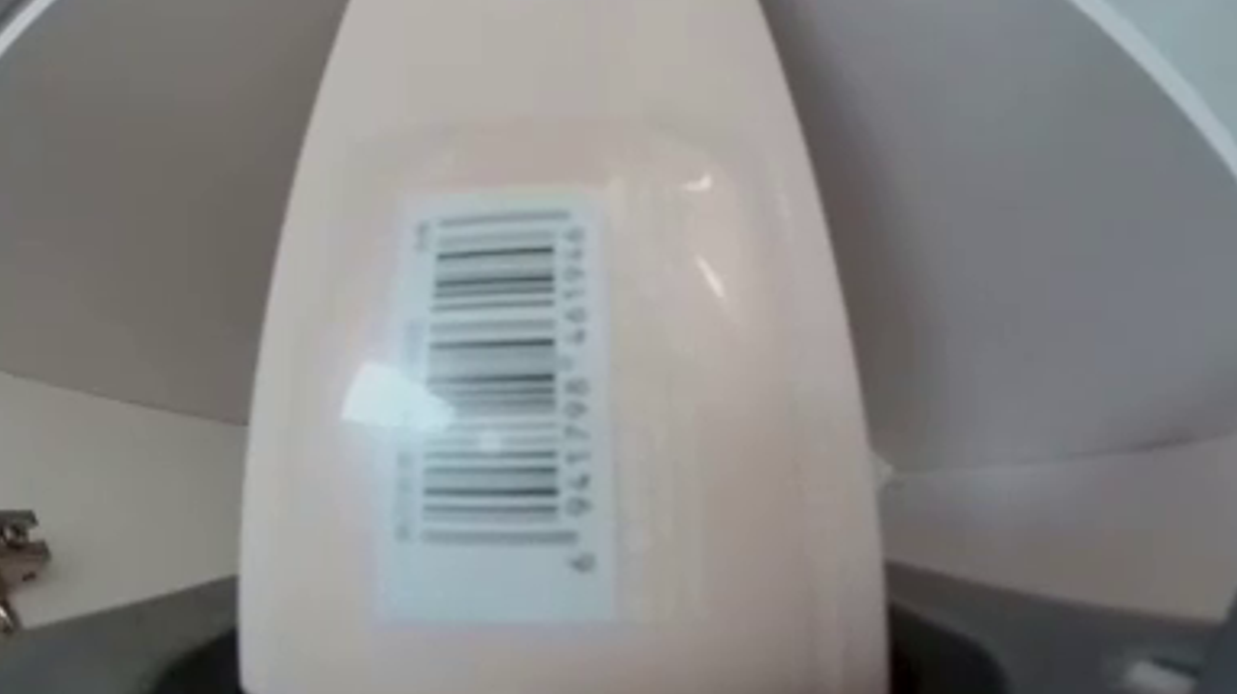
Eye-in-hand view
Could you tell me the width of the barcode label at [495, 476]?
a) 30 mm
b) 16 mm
a)
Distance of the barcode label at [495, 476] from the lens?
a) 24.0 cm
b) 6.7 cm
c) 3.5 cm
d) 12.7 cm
b)
